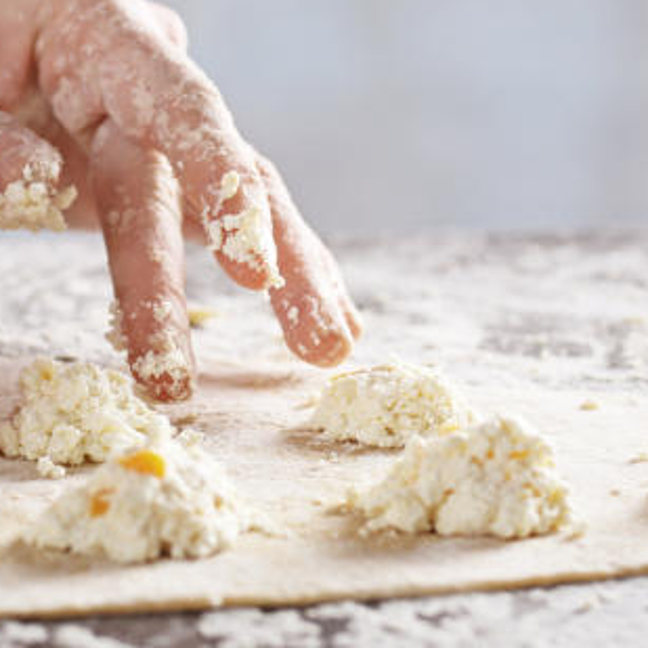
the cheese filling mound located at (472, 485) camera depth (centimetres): 46.0
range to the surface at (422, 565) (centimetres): 44.6
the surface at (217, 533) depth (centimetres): 45.0
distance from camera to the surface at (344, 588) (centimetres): 43.6
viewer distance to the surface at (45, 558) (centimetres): 44.6
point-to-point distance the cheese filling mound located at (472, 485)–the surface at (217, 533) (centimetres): 6.1
